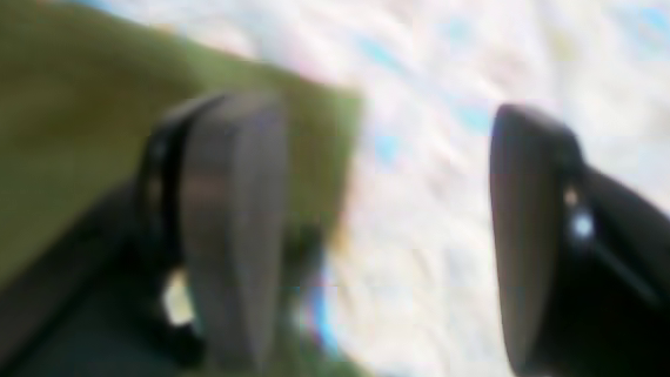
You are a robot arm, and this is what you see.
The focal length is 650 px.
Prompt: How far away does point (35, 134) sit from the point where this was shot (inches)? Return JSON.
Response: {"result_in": 8.0}

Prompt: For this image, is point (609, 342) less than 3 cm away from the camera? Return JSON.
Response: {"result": false}

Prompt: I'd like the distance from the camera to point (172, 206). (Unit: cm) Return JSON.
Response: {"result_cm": 8.7}

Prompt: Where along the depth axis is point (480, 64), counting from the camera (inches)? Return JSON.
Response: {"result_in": 8.9}

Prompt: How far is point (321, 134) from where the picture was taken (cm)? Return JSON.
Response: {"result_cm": 22.0}

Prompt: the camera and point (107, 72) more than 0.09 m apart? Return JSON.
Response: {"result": true}

